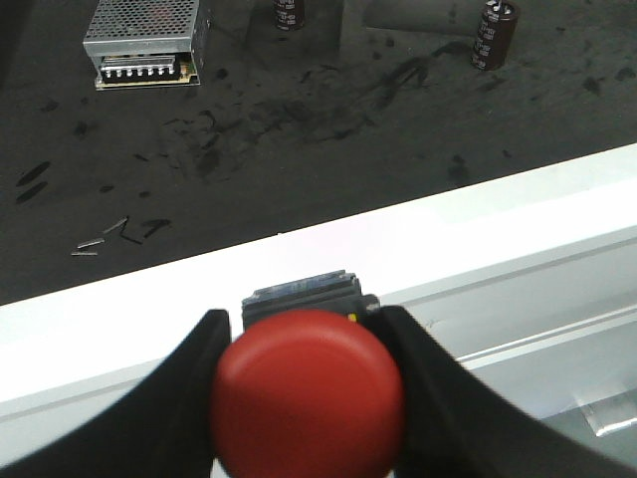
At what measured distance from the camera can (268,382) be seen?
0.292 ft

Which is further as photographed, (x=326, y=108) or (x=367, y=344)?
(x=326, y=108)

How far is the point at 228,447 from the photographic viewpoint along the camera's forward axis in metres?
0.088

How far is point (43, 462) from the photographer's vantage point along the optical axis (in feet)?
0.202

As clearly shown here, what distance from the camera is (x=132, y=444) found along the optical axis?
0.066 meters

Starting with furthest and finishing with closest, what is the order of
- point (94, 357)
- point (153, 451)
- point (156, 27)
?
point (156, 27) > point (94, 357) > point (153, 451)

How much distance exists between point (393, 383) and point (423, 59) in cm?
42.0

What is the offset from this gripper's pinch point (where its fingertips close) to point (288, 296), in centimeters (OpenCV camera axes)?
(-0.5, -0.9, 1.3)

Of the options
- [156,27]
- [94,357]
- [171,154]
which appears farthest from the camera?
[156,27]

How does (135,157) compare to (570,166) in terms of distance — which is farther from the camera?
(135,157)

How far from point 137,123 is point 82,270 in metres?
0.146

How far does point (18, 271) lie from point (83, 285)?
51 millimetres

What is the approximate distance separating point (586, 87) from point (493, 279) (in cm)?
21.0

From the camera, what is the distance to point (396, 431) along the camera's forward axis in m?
0.090

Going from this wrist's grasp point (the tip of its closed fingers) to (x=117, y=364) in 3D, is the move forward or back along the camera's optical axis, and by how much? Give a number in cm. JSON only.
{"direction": "forward", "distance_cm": 16.3}

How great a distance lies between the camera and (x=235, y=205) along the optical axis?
36.9cm

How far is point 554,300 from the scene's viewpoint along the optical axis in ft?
1.383

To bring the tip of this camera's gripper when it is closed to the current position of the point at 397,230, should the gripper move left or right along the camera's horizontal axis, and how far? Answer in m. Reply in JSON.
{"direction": "right", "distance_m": 0.059}

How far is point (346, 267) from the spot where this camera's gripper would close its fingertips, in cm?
18.9

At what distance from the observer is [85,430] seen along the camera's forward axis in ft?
0.230

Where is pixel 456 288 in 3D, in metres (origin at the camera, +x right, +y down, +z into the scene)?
(0.102, 0.048, 0.339)

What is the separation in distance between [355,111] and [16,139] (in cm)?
29.1

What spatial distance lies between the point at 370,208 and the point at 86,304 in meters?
0.200

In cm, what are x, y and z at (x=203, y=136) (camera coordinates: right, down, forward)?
(-8.7, -6.8, 41.4)

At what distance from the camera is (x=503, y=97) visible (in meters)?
0.423

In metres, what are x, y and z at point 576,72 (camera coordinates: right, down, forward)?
(0.237, -0.129, 0.438)

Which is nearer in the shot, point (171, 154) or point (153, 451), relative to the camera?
point (153, 451)
